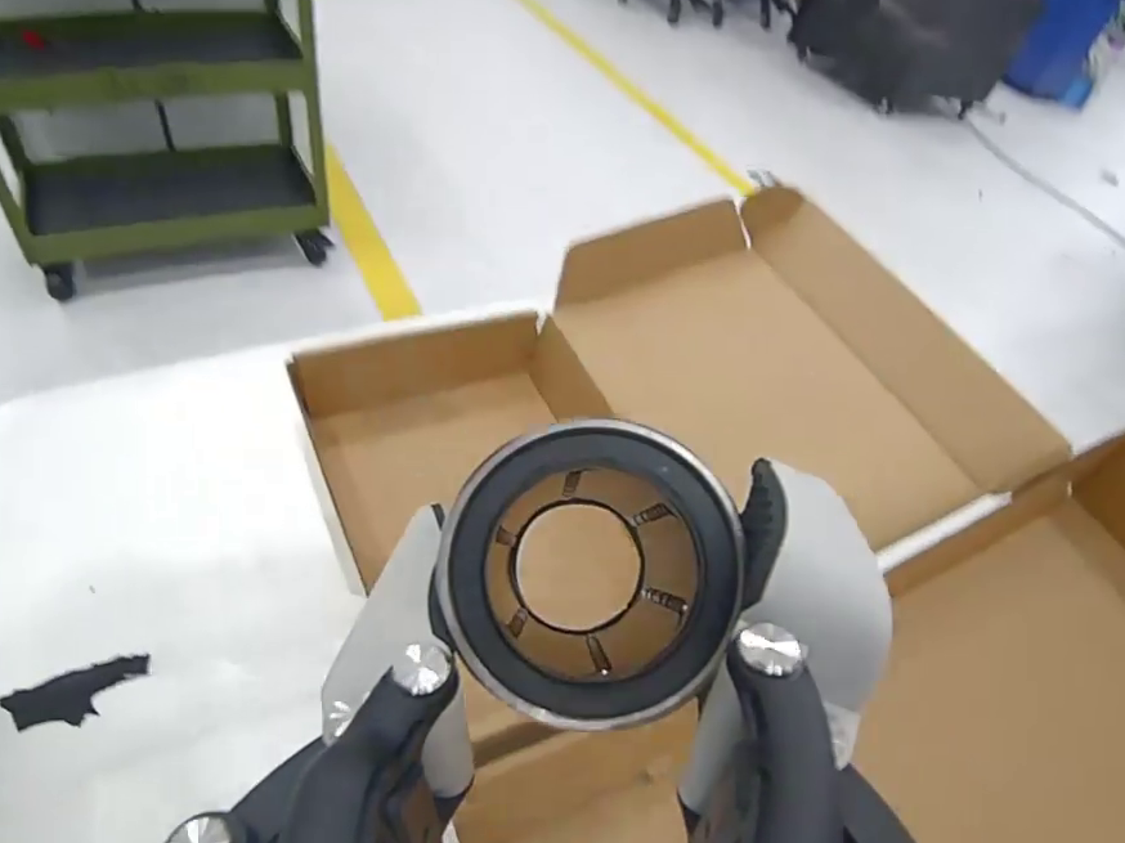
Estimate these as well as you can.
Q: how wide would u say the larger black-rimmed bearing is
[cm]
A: My estimate is 5.2 centimeters.
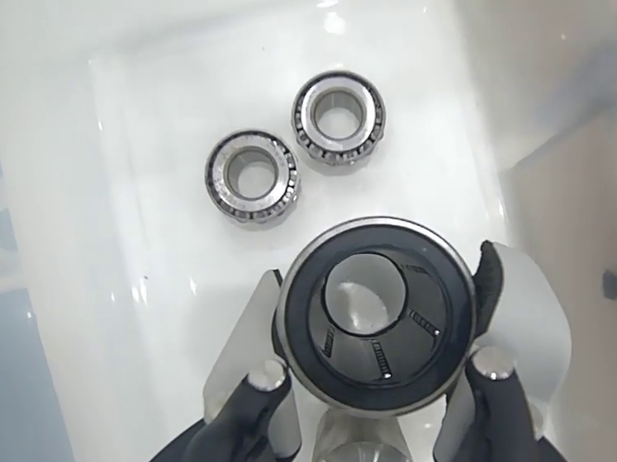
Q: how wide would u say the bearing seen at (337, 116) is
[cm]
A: My estimate is 3.8 centimeters.
